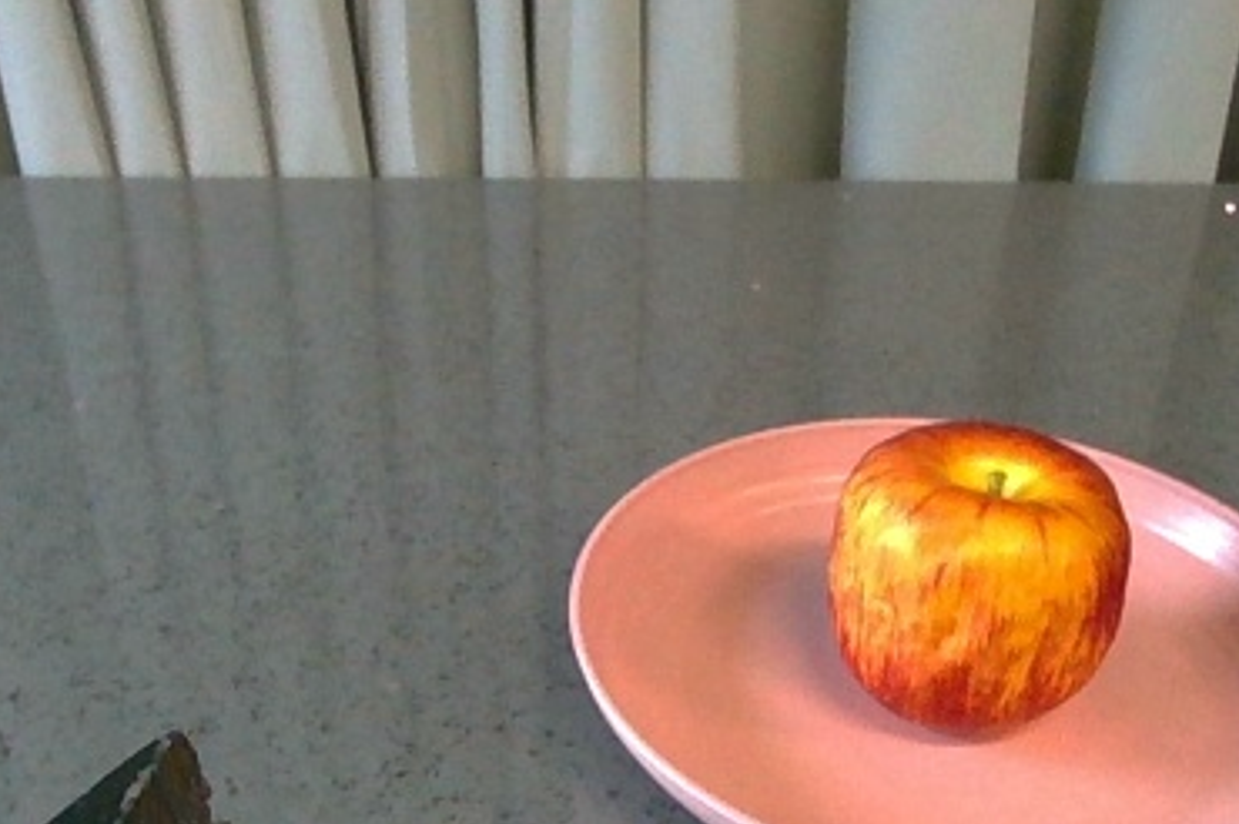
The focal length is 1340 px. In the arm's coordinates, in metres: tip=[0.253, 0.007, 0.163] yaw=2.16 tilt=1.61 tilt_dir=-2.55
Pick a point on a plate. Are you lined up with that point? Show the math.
Plate: pixel (1167, 788)
Going straight down, the gripper lands: below the image
Offset right in the image ~ 0.121 m
Offset up in the image ~ 0.159 m
Image right, in the arm's axes = (cos(yaw), sin(yaw)) = (cos(2.16), sin(2.16)) = (-0.556, 0.831)
Image up, in the arm's axes = (-sin(yaw), cos(yaw)) = (-0.831, -0.556)
Move = offset right * image right + offset up * image up = 0.121 * (-0.556, 0.831) + 0.159 * (-0.831, -0.556) = (-0.199, 0.012) m
Target = tip + move = (0.253, 0.007) + (-0.199, 0.012) = (0.054, 0.019) m
Length of the move = sqrt((-0.199)**2 + 0.012**2) = 0.199 m
Lined up (within 0.02 m)? 0.199 >= 0.02, so no
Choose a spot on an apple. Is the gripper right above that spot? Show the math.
Apple: pixel (979, 561)
Going straight down, the gripper lands: below the image
Offset right in the image ~ 0.070 m
Offset up in the image ~ 0.167 m
Image right, in the arm's axes = (cos(yaw), sin(yaw)) = (cos(2.16), sin(2.16)) = (-0.556, 0.831)
Image up, in the arm's axes = (-sin(yaw), cos(yaw)) = (-0.831, -0.556)
Move = offset right * image right + offset up * image up = 0.070 * (-0.556, 0.831) + 0.167 * (-0.831, -0.556) = (-0.178, -0.035) m
Target = tip + move = (0.253, 0.007) + (-0.178, -0.035) = (0.075, -0.028) m
Length of the move = sqrt((-0.178)**2 + (-0.035)**2) = 0.181 m
Lined up (within 0.02 m)? 0.181 >= 0.02, so no
